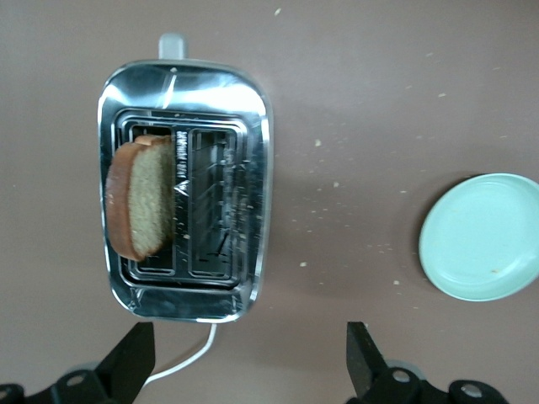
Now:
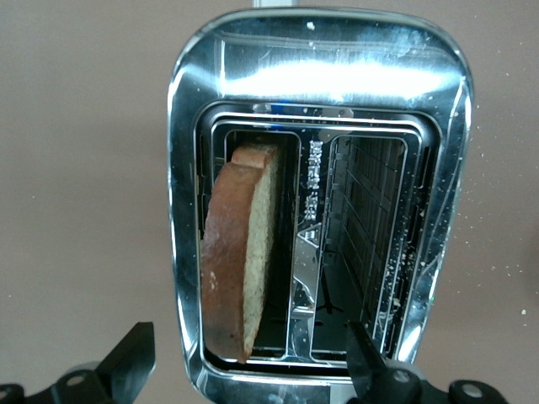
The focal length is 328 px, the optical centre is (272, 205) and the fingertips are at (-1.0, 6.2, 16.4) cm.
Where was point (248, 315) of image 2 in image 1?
[137, 228]
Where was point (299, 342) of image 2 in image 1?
[181, 261]
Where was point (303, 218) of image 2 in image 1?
[177, 177]
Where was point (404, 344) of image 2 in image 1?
[248, 263]
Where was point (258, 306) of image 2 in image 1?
[151, 233]
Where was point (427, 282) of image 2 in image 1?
[257, 220]
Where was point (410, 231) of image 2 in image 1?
[240, 186]
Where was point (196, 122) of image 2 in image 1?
[114, 120]
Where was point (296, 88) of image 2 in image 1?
[167, 102]
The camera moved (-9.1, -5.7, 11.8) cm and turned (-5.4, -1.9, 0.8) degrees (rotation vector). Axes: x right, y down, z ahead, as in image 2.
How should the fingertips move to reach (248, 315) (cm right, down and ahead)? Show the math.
Match in image 1: (137, 228)
Lens distortion: small
Without the rotation = (137, 228) rotated by (5.4, 1.9, -0.8) degrees = (150, 199)
Parallax in y = 199 − 315 = -116 px
Pixels from centre = 199 − 205 = -6 px
Depth = (focal length × move down − pixels from centre × move ahead) ÷ parallax = (328 × (-5.7) − (-6) × 11.8) ÷ (-116) = (-1869.6 − (-70.8)) ÷ (-116) = -1798.8 ÷ (-116) = 15.5 cm
Right of the camera = (x − centre x) × depth ÷ focal length = (248 − 272) × 15.5 ÷ 328 = -1.1 cm
Down from the camera = (y − centre y) × depth ÷ focal length = (315 − 205) × 15.5 ÷ 328 = 5.2 cm
From the fingertips = (right, down, depth) − fingertips = (-1.1, 5.2, 15.5) − (-1.0, 6.2, 16.4) = (-0.1, -1.0, -0.9) cm
Between the fingers? maybe
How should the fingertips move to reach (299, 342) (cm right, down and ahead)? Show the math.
Match in image 1: (181, 261)
Lens distortion: small
Without the rotation = (181, 261) rotated by (5.4, 1.9, -0.8) degrees = (194, 230)
Parallax in y = 230 − 342 = -112 px
Pixels from centre = 230 − 205 = 25 px
Depth = (focal length × move down − pixels from centre × move ahead) ÷ parallax = (328 × (-5.7) − 25 × 11.8) ÷ (-112) = (-1869.6 − 295) ÷ (-112) = -2164.6 ÷ (-112) = 19.3 cm
Right of the camera = (x − centre x) × depth ÷ focal length = (299 − 272) × 19.3 ÷ 328 = 1.6 cm
Down from the camera = (y − centre y) × depth ÷ focal length = (342 − 205) × 19.3 ÷ 328 = 8.1 cm
From the fingertips = (right, down, depth) − fingertips = (1.6, 8.1, 19.3) − (-1.0, 6.2, 16.4) = (2.6, 1.9, 2.9) cm
Between the fingers? no
